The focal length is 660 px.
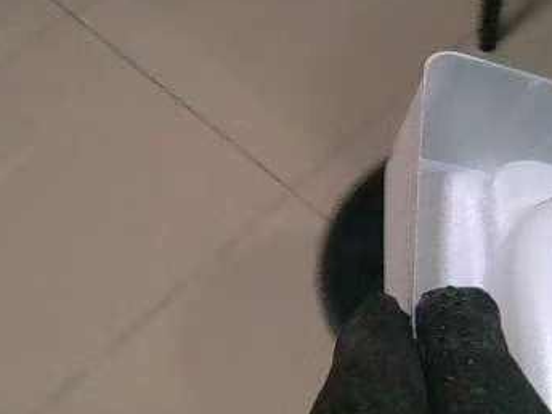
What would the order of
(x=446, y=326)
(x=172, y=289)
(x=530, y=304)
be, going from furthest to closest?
(x=172, y=289)
(x=530, y=304)
(x=446, y=326)

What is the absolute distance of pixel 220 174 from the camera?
87.2cm

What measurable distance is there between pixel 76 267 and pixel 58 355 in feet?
0.372

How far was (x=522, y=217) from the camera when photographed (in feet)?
0.400

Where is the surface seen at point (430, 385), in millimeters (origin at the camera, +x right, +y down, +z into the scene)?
(17, 20, 68)

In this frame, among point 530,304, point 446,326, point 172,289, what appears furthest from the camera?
point 172,289

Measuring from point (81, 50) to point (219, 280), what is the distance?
1.447 ft

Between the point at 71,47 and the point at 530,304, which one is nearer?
the point at 530,304

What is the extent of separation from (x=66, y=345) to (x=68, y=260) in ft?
0.366

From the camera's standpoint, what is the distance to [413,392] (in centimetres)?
6.7

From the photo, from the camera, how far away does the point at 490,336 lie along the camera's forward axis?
0.075 meters

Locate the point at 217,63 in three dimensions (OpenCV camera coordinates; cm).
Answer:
(-8.0, -20.2, 96.3)

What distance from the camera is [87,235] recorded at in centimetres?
86.8

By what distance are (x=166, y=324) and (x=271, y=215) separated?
18.6cm

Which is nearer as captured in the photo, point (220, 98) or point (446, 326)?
point (446, 326)

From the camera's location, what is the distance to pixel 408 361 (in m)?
0.072

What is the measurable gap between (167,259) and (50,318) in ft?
0.522

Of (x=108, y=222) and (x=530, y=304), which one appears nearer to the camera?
(x=530, y=304)

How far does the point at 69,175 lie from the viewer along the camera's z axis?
91.5 centimetres

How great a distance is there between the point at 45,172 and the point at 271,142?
1.011ft

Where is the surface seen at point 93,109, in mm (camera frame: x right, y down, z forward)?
(-251, -133, 962)

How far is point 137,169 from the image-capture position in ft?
2.955

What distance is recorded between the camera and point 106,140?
3.059 feet
